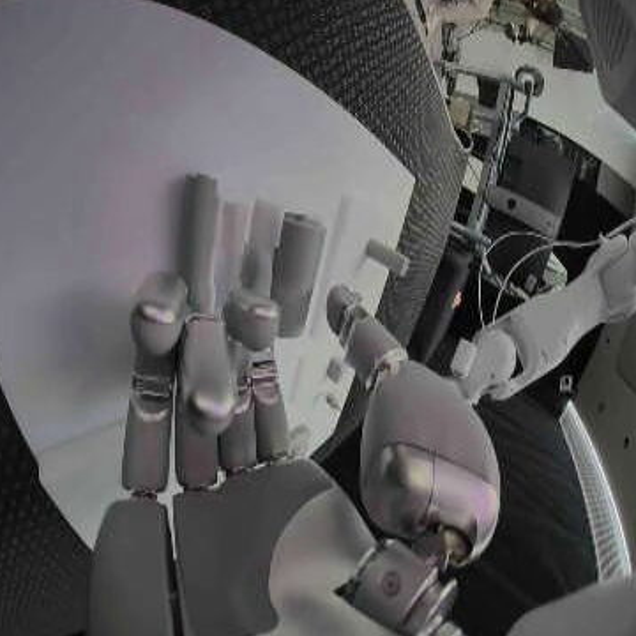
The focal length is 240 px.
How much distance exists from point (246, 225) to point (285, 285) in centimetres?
3.7

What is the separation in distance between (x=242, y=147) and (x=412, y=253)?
35.4 centimetres

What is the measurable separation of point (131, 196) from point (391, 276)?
33.4 cm

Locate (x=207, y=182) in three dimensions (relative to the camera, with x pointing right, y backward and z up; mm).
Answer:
(-48, -92, 49)

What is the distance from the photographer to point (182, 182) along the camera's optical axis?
0.300 ft

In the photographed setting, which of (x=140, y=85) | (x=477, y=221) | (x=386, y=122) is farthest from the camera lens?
(x=477, y=221)

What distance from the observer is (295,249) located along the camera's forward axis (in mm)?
130

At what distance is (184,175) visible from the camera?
91 mm

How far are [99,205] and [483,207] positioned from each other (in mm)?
1211

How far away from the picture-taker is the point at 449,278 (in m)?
1.146

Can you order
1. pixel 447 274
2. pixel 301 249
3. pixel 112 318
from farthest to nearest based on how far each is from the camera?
pixel 447 274
pixel 301 249
pixel 112 318

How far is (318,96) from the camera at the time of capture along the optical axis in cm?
12.9

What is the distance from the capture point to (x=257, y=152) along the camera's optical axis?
115mm

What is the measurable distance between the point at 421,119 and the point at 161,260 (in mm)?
323

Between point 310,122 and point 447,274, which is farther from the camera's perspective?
point 447,274

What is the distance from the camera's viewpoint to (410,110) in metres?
0.229

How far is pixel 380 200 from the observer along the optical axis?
9.31 inches

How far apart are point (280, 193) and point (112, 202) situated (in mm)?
94

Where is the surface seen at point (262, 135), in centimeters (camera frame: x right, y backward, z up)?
(-2.8, -11.3, 8.0)

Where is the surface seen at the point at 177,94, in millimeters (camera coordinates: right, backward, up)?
(-57, -73, 78)

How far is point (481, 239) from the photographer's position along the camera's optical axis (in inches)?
33.06

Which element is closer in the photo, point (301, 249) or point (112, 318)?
point (112, 318)
